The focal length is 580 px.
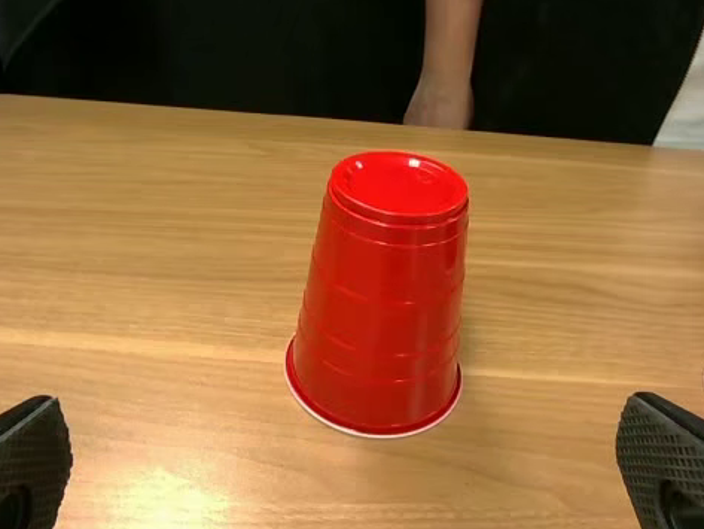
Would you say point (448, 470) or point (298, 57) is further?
point (298, 57)

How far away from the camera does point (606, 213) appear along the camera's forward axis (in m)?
0.488

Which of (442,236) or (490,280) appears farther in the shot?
(490,280)

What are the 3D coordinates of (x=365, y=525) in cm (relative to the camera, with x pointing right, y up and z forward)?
(0.5, -10.7, 24.6)

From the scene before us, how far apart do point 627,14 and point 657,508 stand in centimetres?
62.7

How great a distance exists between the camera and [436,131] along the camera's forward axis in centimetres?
60.2

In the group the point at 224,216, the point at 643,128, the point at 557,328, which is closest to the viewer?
the point at 557,328

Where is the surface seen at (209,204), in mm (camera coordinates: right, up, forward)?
(-110, 46, 444)

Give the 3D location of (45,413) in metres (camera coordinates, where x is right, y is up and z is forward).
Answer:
(-0.040, -0.019, 0.076)

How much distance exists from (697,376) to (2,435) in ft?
1.181

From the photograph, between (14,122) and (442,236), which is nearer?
(442,236)

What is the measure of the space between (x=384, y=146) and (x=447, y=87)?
136mm

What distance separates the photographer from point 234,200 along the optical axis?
45.1 centimetres

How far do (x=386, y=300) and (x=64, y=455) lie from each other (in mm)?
178

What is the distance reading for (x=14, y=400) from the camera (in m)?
0.280

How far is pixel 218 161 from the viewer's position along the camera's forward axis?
0.505 meters

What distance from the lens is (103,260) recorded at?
0.375m

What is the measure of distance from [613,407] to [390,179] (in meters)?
0.173

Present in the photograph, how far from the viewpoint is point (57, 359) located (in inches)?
11.92

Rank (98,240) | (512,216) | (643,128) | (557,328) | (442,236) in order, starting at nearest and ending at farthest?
(442,236)
(557,328)
(98,240)
(512,216)
(643,128)

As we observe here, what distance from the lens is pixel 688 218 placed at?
0.493m

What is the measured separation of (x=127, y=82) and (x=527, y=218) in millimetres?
505

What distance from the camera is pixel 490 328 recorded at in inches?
14.01
